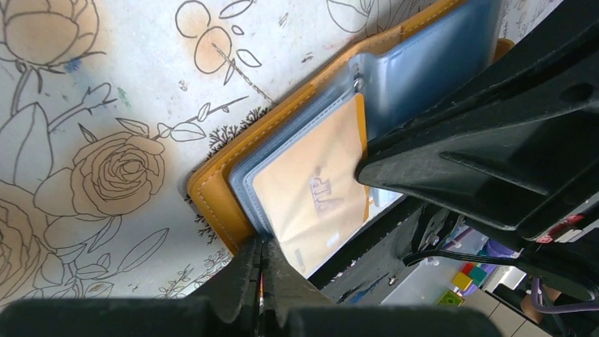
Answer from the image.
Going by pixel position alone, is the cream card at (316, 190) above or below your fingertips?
The cream card at (316, 190) appears above the fingertips in the shot.
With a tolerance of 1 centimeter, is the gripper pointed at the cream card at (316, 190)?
nope
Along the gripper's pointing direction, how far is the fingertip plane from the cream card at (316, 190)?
Estimated 1.3 centimeters.
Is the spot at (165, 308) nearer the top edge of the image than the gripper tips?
Nope.
